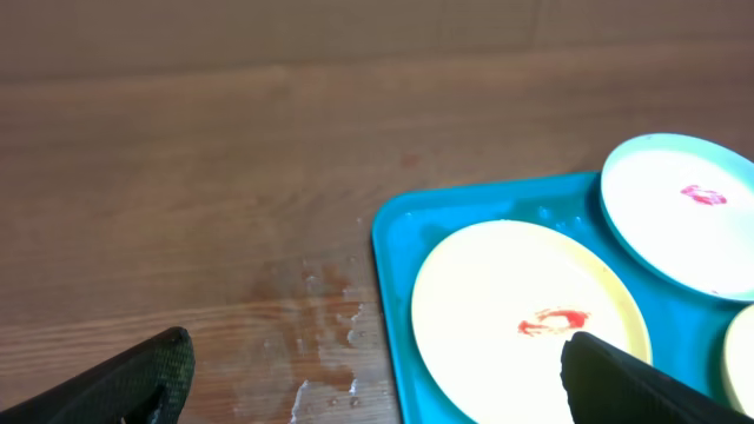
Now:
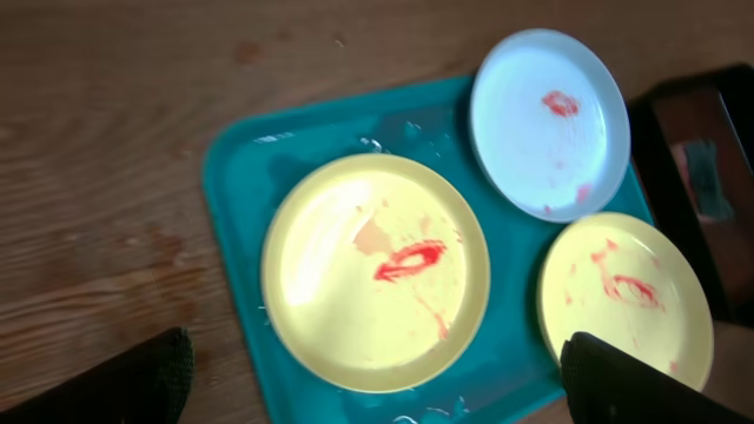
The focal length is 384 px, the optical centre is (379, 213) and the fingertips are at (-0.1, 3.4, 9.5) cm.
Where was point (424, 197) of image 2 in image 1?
[564, 264]
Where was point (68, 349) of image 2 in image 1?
[254, 347]
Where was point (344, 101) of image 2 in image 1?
[485, 186]
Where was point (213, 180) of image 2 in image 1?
[378, 236]
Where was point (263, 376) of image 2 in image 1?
[404, 408]
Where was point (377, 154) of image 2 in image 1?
[514, 221]
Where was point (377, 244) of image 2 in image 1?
[518, 301]
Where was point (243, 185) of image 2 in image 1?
[400, 242]
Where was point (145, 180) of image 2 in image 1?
[330, 234]
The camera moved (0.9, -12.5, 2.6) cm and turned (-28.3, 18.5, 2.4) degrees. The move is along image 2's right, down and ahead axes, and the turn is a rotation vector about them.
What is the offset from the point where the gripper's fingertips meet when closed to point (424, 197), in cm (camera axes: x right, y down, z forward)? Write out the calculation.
Match in image 1: (564, 264)
Lens distortion: small
Corrected for the turn = (564, 264) rotated by (28.3, -18.5, -2.4) degrees = (430, 65)
Parallax in y = 65 - 197 = -132 px
Pixels from centre = 65 - 213 = -148 px
Depth = (focal length · move down - pixels from centre · move ahead) / parallax = (384 · (-12.5) - (-148) · 2.6) / (-132) = (-4800 - (-384.8)) / (-132) = -4415.2 / (-132) = 33.4 cm
Right of the camera = (x - centre x) · depth / focal length = (424 - 379) · 33.4 / 384 = 3.9 cm
Down from the camera = (y - centre y) · depth / focal length = (197 - 213) · 33.4 / 384 = -1.4 cm
From the fingertips = (right, down, depth) - fingertips = (3.9, -1.4, 33.4) - (-0.1, 3.4, 9.5) = (4.0, -4.8, 23.9) cm
Between the fingers? no
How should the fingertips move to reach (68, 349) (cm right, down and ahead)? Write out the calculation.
Match in image 1: (254, 347)
Lens distortion: small
Corrected for the turn = (254, 347) rotated by (28.3, -18.5, -2.4) degrees = (107, 164)
Parallax in y = 164 - 349 = -185 px
Pixels from centre = 164 - 213 = -49 px
Depth = (focal length · move down - pixels from centre · move ahead) / parallax = (384 · (-12.5) - (-49) · 2.6) / (-185) = (-4800 - (-127.4)) / (-185) = -4672.6 / (-185) = 25.3 cm
Right of the camera ≈ -20.8 cm
Down from the camera ≈ 9.1 cm
From the fingertips = (right, down, depth) - fingertips = (-20.8, 9.1, 25.3) - (-0.1, 3.4, 9.5) = (-20.7, 5.7, 15.8) cm
Between the fingers? no
